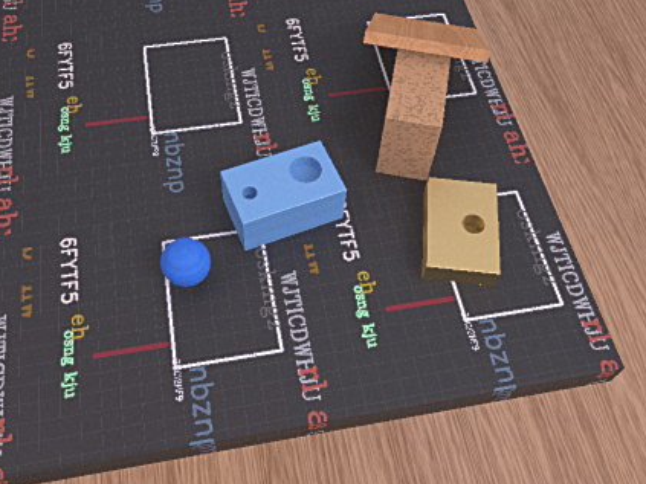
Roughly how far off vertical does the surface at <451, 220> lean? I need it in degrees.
90
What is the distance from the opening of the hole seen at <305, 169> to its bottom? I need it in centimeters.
1.2
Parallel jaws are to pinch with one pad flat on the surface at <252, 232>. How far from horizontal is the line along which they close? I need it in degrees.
0
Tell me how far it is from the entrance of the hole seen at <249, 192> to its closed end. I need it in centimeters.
1.0
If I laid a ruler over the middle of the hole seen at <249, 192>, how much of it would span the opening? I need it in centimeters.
1.1
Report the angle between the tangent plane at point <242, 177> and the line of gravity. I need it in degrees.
90
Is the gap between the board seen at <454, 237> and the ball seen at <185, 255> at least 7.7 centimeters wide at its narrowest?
Yes.
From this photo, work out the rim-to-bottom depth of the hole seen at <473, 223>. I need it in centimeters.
1.6
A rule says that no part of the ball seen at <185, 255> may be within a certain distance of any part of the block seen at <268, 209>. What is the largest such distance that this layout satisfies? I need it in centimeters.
2.8
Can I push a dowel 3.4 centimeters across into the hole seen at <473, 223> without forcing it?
No.
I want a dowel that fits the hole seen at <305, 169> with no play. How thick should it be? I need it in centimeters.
2.5
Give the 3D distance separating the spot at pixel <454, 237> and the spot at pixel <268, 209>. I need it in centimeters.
13.9
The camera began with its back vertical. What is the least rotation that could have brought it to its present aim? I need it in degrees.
59
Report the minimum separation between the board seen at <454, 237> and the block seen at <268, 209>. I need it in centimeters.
6.2
